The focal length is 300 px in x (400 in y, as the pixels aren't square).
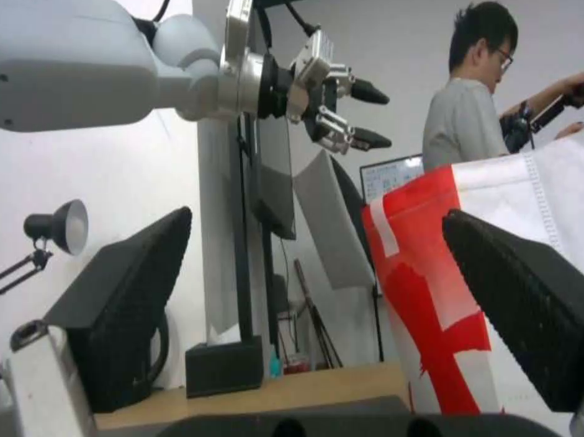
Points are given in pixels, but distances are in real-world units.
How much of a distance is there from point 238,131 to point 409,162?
190.8cm

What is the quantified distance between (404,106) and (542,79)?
1218 millimetres

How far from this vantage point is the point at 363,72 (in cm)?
305.8

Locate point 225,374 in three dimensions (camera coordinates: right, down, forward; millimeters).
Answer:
(-175, 312, 807)

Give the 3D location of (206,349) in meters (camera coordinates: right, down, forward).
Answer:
(-0.231, 0.268, 0.824)

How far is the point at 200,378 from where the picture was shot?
0.809 m

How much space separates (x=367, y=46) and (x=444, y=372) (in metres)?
3.209

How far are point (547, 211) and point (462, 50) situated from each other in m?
1.011

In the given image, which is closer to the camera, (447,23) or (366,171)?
(366,171)

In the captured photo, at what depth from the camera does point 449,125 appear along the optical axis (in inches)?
39.66

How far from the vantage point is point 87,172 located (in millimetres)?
1060

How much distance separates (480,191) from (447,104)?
0.822 meters

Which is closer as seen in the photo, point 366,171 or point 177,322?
point 177,322

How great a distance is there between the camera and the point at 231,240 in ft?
3.994

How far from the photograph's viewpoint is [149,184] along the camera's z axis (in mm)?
1027

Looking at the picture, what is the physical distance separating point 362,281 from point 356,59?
2.006 metres

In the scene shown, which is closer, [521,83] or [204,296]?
[204,296]

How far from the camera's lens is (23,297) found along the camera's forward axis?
103.3cm

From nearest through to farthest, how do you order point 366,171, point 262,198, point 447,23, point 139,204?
point 262,198
point 139,204
point 366,171
point 447,23

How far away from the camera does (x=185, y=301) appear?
0.965m

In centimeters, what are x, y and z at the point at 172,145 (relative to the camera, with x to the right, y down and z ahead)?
(-40.7, -18.7, 103.3)

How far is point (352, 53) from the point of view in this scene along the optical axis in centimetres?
312.8

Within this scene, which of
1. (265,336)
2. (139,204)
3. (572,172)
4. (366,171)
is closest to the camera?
(572,172)
